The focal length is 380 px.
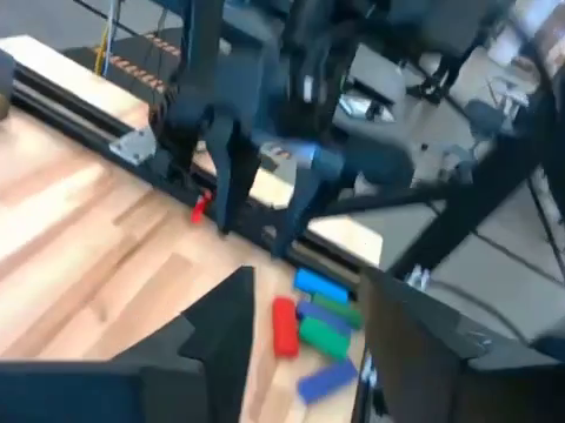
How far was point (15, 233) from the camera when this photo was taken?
0.412 m

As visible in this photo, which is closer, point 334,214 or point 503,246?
point 334,214

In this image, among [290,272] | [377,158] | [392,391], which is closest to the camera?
[392,391]

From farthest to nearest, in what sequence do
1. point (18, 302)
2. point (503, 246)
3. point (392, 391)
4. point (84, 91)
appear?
point (503, 246), point (84, 91), point (18, 302), point (392, 391)

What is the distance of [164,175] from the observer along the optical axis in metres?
0.541

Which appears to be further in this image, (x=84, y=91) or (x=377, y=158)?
(x=84, y=91)

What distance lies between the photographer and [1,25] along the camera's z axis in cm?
222.8

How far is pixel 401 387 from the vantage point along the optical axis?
7.9 centimetres

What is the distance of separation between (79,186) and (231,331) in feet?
1.648

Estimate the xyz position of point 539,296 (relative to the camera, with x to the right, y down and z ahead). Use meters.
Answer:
(1.723, 0.572, 2.563)

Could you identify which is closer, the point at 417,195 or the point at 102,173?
the point at 417,195

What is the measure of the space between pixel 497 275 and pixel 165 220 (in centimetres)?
261.2

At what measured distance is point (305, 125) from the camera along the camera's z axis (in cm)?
25.1

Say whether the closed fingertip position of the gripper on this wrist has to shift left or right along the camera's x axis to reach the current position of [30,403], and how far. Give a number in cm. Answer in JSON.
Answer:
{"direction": "left", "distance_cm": 3.2}

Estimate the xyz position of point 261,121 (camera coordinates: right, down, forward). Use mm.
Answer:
(-13, -58, 246)

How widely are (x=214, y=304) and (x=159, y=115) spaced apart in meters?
0.463

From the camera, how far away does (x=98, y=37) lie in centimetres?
259.3

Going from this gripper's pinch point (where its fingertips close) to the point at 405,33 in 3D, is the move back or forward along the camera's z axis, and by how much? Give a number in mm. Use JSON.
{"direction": "forward", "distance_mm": 115}

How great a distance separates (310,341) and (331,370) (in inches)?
1.62

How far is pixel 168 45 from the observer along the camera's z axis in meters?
2.926

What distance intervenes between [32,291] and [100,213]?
133 mm

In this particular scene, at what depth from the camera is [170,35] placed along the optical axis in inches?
120.04

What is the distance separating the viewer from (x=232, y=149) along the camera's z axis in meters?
0.289

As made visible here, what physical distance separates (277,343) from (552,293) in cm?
294.4

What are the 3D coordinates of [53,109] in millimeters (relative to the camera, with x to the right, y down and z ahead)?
(-344, -153, 562)

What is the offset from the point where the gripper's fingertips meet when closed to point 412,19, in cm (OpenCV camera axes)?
(6.5, -12.8, 10.5)

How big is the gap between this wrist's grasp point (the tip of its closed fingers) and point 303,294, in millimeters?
425
